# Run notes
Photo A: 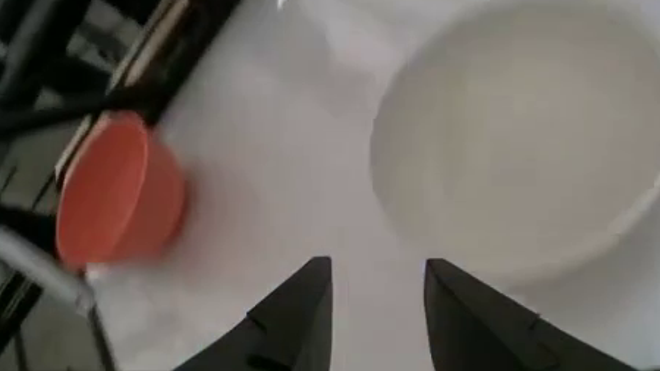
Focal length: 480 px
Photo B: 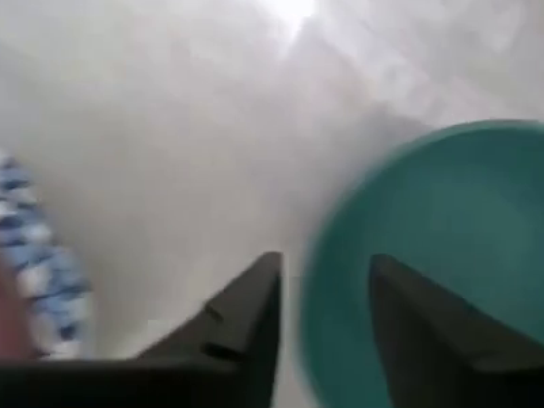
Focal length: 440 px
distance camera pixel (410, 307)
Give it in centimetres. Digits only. 7.5
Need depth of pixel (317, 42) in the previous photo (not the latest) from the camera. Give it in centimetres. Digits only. 47.7
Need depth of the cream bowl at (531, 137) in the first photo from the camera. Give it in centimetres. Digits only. 28.5
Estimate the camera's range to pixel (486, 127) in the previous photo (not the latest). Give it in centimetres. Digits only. 29.8
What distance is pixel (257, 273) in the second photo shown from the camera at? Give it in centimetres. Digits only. 9.1
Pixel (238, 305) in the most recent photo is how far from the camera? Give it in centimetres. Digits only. 7.5
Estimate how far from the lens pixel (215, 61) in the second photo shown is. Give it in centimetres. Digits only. 22.2
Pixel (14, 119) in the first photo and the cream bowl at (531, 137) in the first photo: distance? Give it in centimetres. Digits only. 56.0
